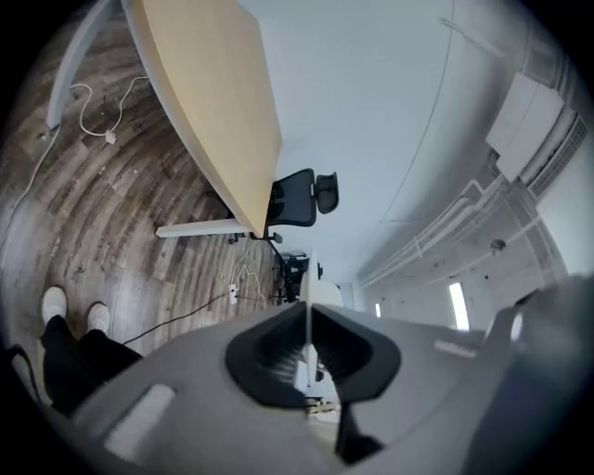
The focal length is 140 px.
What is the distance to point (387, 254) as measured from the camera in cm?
333.4

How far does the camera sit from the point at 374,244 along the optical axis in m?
2.842

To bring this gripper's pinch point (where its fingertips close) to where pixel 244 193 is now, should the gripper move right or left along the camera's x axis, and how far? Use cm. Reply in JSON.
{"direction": "left", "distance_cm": 21.6}

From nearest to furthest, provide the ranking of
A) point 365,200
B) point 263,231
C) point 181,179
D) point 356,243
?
point 263,231 < point 181,179 < point 365,200 < point 356,243

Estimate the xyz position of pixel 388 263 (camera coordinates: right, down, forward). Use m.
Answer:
(2.112, 0.645, 3.022)

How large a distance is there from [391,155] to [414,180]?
54.7 cm

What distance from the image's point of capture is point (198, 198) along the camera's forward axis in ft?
3.653

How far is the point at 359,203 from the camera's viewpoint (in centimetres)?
183.0

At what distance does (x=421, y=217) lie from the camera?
1980 millimetres

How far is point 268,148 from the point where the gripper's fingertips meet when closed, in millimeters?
890

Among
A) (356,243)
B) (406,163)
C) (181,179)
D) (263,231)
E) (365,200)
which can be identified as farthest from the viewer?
(356,243)

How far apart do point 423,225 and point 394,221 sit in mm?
755

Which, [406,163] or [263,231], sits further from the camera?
[406,163]

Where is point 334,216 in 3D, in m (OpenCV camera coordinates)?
(0.521, -0.302, 2.098)

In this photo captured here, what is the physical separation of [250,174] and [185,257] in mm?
1053

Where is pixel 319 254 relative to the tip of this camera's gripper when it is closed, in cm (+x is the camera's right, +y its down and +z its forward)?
(45.5, 39.1, 322.4)

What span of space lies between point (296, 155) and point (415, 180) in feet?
4.882

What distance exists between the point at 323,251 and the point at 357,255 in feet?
3.076

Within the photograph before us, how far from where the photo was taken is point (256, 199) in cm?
60.2

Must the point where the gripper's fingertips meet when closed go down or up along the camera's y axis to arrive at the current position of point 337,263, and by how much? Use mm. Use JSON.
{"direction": "down", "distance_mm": 732}

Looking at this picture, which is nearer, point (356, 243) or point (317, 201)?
point (317, 201)

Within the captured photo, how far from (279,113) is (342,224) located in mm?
1797

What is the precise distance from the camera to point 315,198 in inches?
41.17

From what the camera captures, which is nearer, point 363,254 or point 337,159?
point 337,159

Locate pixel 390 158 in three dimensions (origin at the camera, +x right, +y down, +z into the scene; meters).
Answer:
(0.943, -0.824, 1.215)

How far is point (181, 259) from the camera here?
99.0 centimetres

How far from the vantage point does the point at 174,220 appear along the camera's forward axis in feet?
2.881
